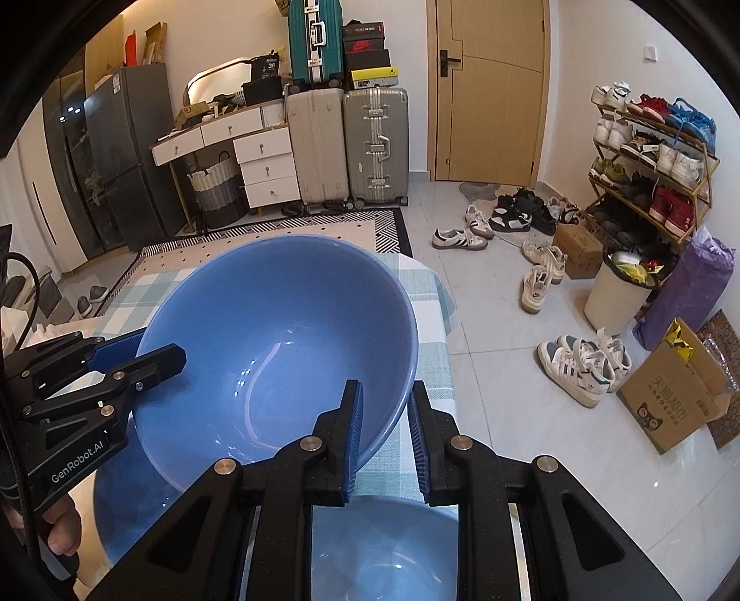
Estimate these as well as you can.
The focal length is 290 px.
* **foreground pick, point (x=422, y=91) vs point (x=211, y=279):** Point (x=211, y=279)
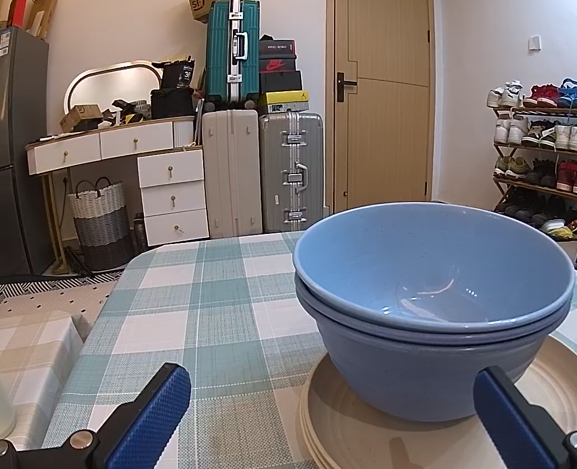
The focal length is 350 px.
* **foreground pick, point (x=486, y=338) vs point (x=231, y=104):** Point (x=486, y=338)
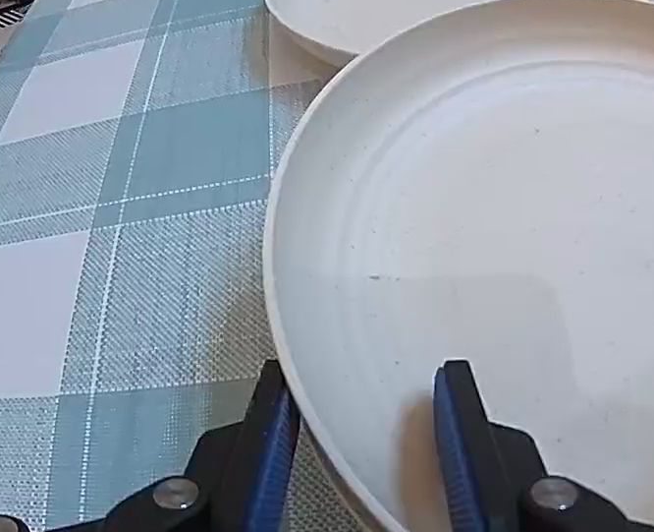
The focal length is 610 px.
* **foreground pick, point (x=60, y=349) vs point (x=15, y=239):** Point (x=60, y=349)
